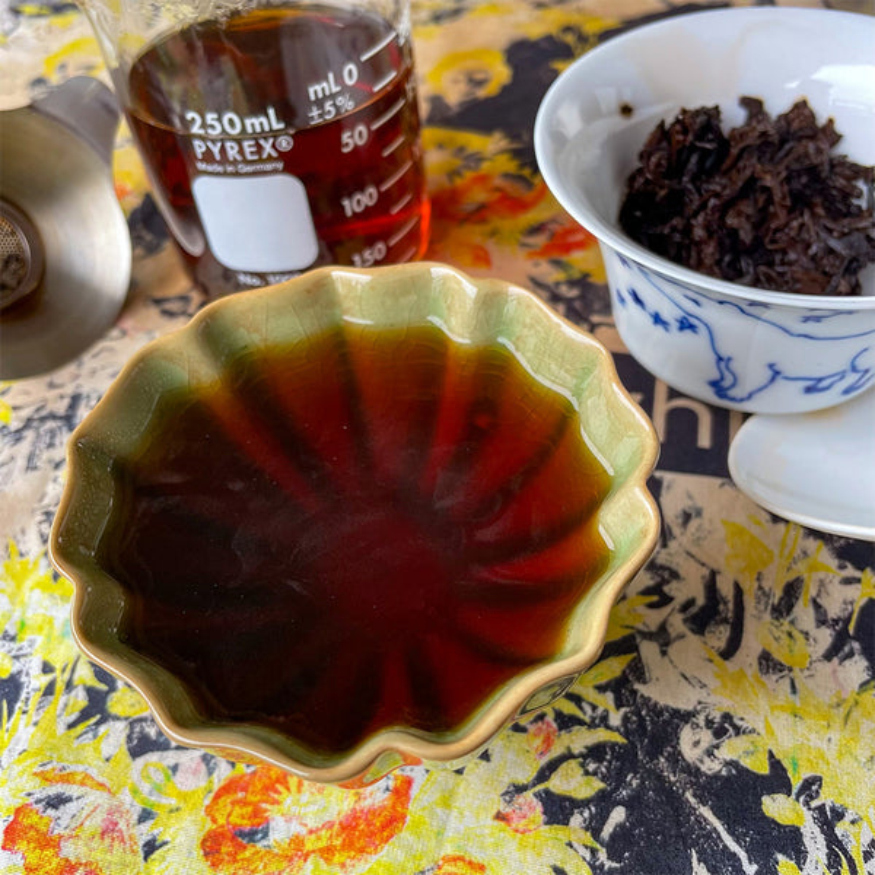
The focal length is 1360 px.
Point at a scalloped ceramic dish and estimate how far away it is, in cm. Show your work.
Location: (358, 518)
Opposite edges: (78, 588), (655, 444)
Apparent size = sqrt((655 - 78)**2 + (588 - 444)**2) = 595 px
Physical size ~ 10.2 cm
Depth = focal length * physical size / apparent size = 1360 * 10.2 / 595 = 23.3 cm
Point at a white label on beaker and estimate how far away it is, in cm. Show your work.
Location: (257, 222)
Opposite edges: (191, 190), (318, 250)
Apparent size = sqrt((318 - 191)**2 + (250 - 190)**2) = 140 px
Physical size ~ 2.7 cm
Depth = focal length * physical size / apparent size = 1360 * 2.7 / 140 = 26.2 cm
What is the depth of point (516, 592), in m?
0.226
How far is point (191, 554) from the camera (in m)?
0.233
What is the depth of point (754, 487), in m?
0.251
